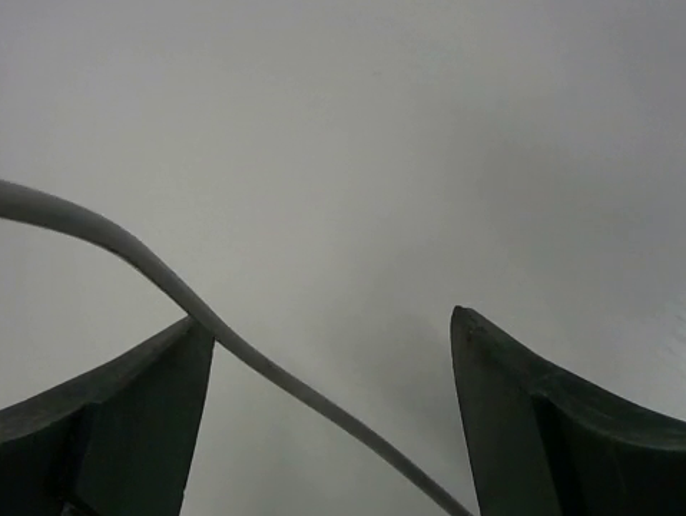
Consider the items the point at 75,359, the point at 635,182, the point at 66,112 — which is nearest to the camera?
the point at 635,182

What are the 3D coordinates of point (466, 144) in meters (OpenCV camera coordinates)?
(0.047, -0.043, 0.215)

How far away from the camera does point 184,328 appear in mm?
131

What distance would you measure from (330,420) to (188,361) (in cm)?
9.4

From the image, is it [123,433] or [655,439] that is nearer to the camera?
[655,439]

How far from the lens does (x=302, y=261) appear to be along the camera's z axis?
0.233 meters

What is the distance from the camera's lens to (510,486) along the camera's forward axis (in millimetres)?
97

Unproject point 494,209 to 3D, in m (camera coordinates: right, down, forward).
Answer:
(0.055, -0.017, 0.203)

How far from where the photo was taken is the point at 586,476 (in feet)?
0.215

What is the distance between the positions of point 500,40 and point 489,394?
0.161 metres

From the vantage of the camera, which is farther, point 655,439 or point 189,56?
point 189,56

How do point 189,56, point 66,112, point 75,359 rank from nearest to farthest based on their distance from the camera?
point 75,359 → point 189,56 → point 66,112

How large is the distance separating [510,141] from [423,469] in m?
0.120

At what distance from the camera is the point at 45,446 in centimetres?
7.0

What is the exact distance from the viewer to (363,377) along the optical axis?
0.208m

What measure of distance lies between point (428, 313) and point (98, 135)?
22.1 centimetres

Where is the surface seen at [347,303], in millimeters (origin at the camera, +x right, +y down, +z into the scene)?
(2, 17, 219)

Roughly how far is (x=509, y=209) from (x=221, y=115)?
0.151 m

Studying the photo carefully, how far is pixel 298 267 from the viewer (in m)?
0.234

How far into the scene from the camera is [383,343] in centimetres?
20.8

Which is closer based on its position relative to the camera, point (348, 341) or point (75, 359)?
point (348, 341)

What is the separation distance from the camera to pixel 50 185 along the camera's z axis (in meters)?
0.323

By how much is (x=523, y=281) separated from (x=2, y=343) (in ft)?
0.890
